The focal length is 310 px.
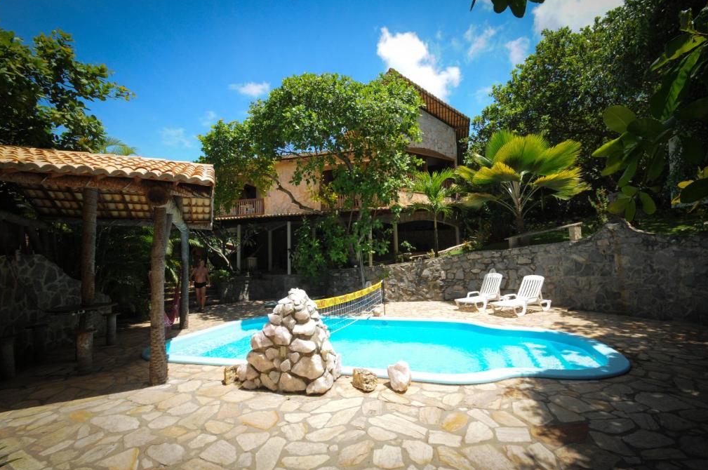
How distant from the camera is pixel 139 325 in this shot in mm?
8791

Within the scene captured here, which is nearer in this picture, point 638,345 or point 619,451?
point 619,451

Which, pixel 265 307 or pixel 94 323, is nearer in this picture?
pixel 94 323

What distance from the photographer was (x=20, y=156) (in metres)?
4.07

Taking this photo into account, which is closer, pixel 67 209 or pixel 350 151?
pixel 67 209

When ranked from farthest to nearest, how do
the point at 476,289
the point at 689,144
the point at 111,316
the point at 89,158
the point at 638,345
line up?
the point at 476,289, the point at 111,316, the point at 638,345, the point at 89,158, the point at 689,144

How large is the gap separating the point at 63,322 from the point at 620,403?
981cm

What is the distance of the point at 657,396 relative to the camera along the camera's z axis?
3.50m

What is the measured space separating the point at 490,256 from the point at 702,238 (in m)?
5.04

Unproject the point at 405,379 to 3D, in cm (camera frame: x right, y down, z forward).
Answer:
(67, 189, 401)

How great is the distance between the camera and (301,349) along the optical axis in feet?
13.6

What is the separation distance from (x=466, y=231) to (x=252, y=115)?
11981 mm

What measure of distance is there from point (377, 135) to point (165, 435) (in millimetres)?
10272

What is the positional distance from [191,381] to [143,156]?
12.2 feet

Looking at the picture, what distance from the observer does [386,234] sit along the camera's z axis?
1685cm

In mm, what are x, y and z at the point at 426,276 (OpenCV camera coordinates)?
(2801, 1565, 11743)

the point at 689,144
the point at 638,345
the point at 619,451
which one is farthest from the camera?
the point at 638,345

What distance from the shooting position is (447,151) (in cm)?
1881

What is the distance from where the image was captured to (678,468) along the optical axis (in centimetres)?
240

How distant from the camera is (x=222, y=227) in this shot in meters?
16.6

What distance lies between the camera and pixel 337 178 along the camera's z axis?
11.6 metres

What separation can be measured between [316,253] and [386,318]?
4737mm

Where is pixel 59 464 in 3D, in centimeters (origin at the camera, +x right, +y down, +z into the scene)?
(-258, 202, 271)
